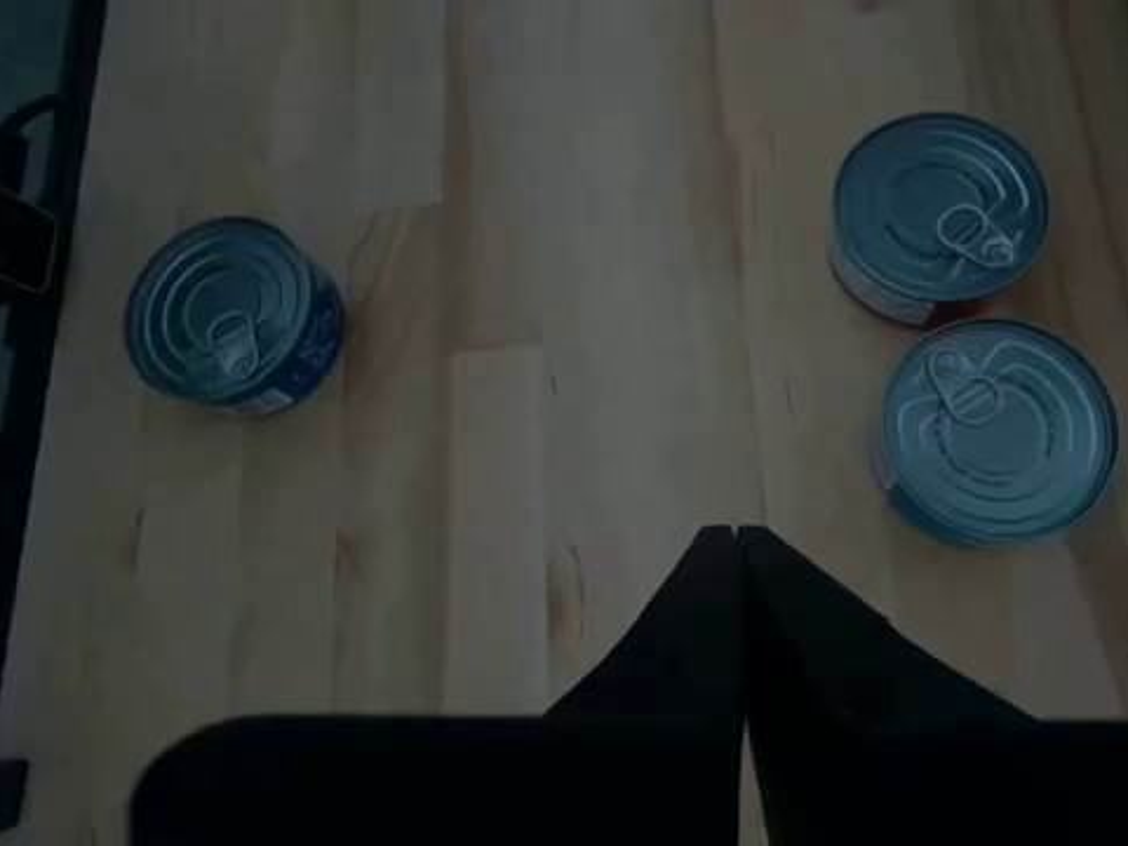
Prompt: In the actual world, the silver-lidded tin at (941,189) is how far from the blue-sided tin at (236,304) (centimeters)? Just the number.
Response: 30.1

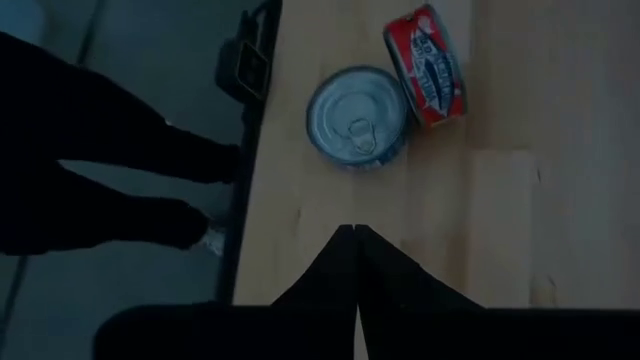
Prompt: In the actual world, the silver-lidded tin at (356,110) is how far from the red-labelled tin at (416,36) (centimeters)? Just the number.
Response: 7.8

